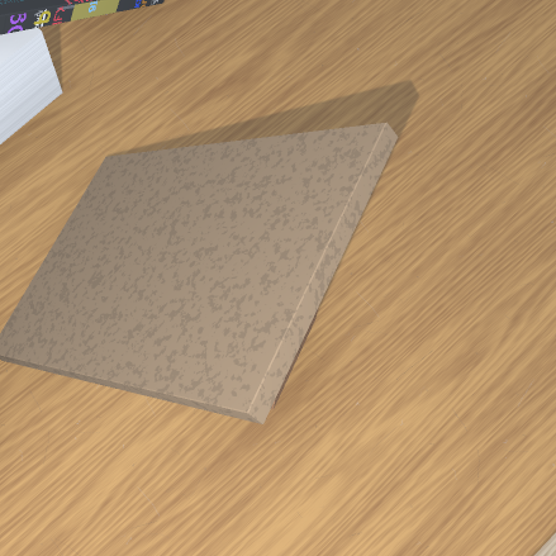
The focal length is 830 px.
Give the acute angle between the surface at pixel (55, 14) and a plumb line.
0°
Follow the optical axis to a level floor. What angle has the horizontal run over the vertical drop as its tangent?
22°
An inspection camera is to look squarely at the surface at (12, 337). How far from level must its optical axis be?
47°
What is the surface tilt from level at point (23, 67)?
90°
